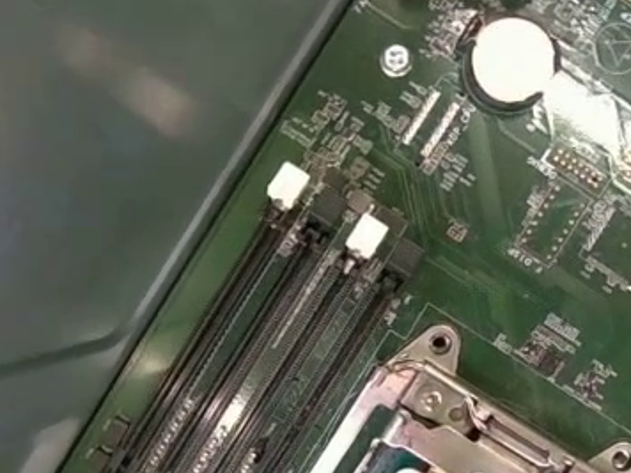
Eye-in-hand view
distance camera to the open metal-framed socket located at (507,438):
17 cm
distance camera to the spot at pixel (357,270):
17 cm
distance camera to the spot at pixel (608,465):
17 cm
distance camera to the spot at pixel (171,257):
17 cm
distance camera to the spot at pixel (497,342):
17 cm
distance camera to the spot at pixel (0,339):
11 cm
